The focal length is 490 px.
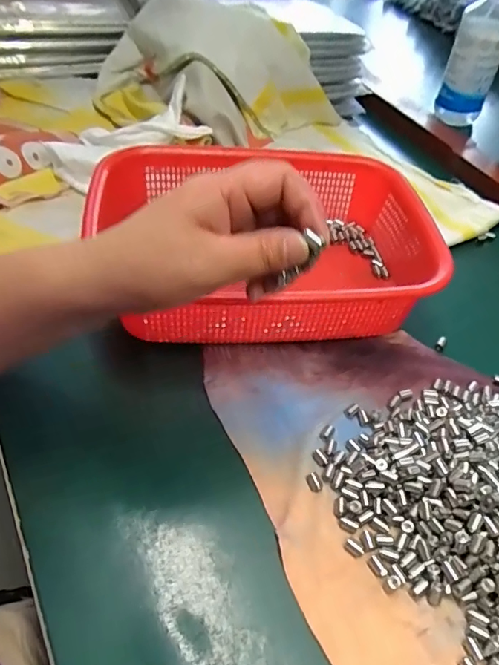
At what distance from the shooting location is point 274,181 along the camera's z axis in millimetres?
250

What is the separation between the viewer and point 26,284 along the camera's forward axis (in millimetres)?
266

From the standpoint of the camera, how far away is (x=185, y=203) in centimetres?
24.4

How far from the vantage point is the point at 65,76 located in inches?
29.95

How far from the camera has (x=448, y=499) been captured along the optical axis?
304 millimetres

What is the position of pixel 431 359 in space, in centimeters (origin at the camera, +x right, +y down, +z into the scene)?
(15.7, 2.4, 41.7)

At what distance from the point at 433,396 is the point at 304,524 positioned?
152 mm

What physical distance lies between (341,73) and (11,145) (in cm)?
43.4

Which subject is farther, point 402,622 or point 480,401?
point 480,401

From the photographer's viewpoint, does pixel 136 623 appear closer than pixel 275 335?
Yes

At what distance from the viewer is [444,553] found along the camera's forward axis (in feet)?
0.952

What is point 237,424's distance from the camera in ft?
1.168

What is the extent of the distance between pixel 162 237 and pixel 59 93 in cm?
64.8

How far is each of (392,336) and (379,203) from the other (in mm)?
155

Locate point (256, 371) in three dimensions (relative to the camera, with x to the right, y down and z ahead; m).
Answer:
(0.006, 0.032, 0.393)

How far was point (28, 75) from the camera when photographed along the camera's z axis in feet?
2.421

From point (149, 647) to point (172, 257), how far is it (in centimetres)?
20.5

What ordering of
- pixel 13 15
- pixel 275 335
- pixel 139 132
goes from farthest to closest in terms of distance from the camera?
pixel 13 15 > pixel 139 132 > pixel 275 335

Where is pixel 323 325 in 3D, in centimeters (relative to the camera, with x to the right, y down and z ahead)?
(6.0, -0.5, 39.5)

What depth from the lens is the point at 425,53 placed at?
1076 mm

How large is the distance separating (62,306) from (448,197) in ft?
1.644

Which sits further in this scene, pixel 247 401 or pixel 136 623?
pixel 247 401

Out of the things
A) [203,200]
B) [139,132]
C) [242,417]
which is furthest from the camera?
[139,132]
